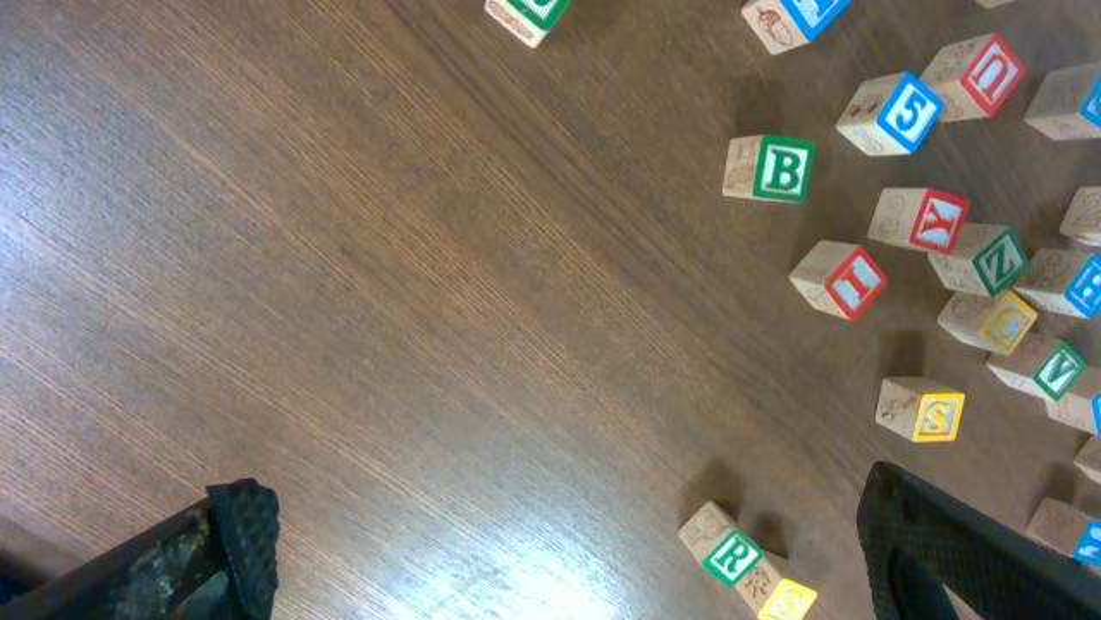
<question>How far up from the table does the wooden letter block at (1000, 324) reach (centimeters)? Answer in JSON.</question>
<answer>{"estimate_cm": 3.0}</answer>
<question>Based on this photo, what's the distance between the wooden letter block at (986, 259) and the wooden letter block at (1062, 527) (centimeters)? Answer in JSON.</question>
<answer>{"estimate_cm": 22.8}</answer>
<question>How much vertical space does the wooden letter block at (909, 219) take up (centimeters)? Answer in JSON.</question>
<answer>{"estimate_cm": 3.1}</answer>
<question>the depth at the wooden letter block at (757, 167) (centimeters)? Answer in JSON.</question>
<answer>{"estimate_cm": 27.3}</answer>
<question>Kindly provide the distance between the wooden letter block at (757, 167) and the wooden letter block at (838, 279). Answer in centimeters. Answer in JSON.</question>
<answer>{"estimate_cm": 7.8}</answer>
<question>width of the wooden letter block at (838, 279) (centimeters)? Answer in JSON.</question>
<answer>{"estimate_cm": 4.0}</answer>
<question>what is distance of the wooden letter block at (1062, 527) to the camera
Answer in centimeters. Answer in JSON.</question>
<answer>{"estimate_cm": 39.0}</answer>
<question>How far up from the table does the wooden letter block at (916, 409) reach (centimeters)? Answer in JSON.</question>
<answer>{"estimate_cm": 3.0}</answer>
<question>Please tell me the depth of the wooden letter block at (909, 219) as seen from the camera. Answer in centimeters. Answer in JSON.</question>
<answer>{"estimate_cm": 30.2}</answer>
